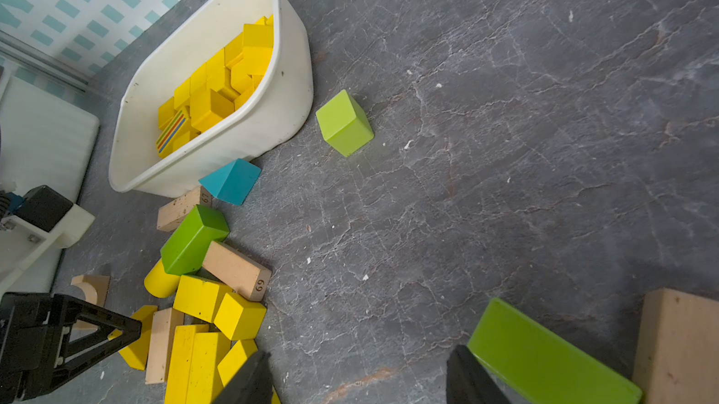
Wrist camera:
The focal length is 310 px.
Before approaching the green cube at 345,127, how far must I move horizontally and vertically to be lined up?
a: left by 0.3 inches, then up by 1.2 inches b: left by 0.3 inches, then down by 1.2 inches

a

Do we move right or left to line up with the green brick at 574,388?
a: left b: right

b

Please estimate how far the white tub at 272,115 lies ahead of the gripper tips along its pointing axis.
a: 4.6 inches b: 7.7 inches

b

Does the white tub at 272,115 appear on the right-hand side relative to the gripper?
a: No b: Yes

a

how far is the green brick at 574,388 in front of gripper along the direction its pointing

0.7 inches

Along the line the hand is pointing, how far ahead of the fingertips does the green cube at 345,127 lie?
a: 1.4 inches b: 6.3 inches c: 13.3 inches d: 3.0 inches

b

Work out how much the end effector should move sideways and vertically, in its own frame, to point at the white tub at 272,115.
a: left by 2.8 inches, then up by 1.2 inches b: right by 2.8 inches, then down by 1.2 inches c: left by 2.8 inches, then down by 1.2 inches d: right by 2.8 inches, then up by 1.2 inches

a

